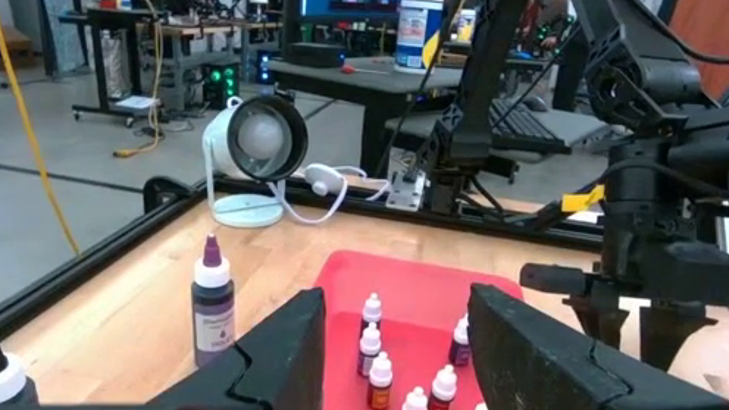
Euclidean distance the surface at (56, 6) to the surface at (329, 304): 5445 mm
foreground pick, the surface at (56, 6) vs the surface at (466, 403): the surface at (466, 403)
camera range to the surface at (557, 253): 721 mm
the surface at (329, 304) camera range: 494 mm
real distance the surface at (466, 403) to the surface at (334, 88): 992 mm
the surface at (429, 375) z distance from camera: 425 mm
